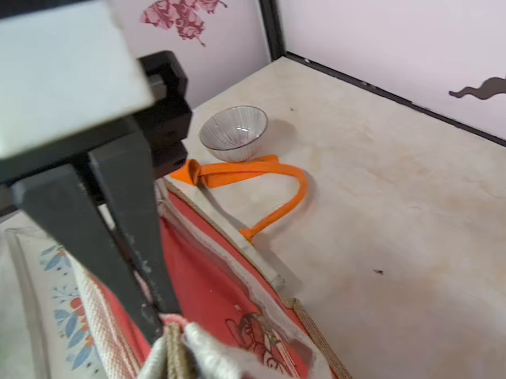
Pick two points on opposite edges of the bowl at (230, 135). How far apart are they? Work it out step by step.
Real size ~ 9.6 cm
Opposite edges: (207, 120), (259, 142)
Size in pixels = sqrt((259 - 207)**2 + (142 - 120)**2) = 56 px
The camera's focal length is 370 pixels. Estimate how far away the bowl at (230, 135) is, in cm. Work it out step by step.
Depth = focal length * real size / size in pixels = 370 * 9.6 / 56 = 63.4 cm
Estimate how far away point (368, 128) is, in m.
0.66
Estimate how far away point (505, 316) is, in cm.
40.3
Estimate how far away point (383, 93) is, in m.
0.75
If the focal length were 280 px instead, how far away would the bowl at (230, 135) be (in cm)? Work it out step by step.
Depth = focal length * real size / size in pixels = 280 * 9.6 / 56 = 48.0 cm
